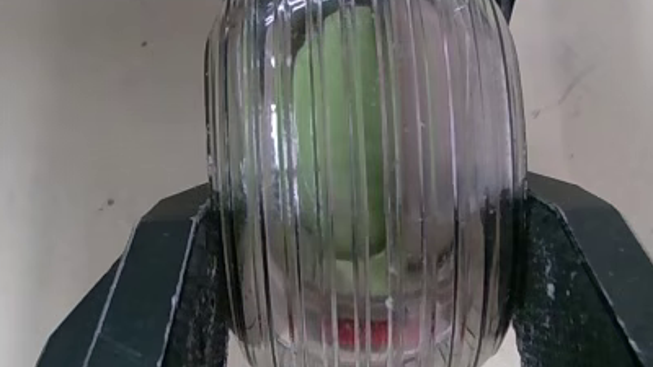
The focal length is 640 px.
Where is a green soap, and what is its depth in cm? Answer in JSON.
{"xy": [324, 64], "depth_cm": 8.2}
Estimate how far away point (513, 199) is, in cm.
8.5
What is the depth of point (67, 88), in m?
0.22
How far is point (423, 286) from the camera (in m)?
0.08
